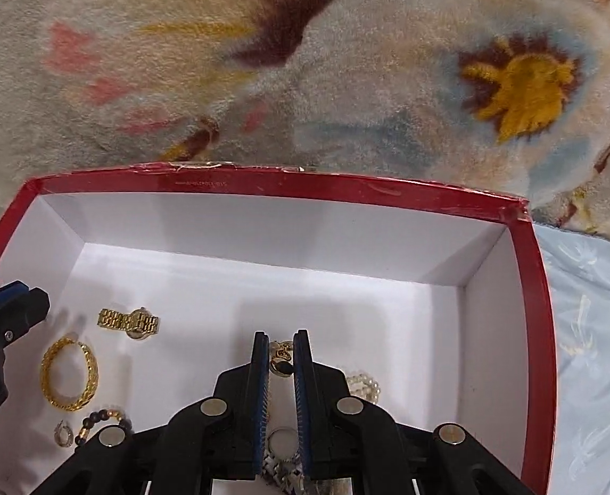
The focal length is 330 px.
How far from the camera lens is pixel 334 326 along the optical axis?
0.199 meters

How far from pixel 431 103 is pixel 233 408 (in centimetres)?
16.2

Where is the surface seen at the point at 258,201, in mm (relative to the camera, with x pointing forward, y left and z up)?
(169, 24, 24)

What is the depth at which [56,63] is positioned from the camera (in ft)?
0.415

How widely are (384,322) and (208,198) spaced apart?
12.8 centimetres

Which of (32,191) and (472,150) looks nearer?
(472,150)

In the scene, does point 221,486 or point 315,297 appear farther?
point 315,297

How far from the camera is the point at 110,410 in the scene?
0.173 metres

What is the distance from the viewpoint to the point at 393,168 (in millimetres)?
200

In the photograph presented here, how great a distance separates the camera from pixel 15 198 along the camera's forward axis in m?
0.175

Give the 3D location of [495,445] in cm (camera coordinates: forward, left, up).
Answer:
(11.1, -8.9, -8.8)

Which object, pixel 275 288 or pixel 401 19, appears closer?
pixel 401 19

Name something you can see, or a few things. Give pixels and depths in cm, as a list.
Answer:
- gold pendant [280, 357]: 19.1 cm

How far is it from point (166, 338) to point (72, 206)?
12.6 cm

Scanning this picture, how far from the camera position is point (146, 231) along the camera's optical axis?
21.7 centimetres

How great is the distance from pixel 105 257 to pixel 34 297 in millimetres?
118

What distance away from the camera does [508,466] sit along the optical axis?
9.4 centimetres

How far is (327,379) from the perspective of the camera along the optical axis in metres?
0.091
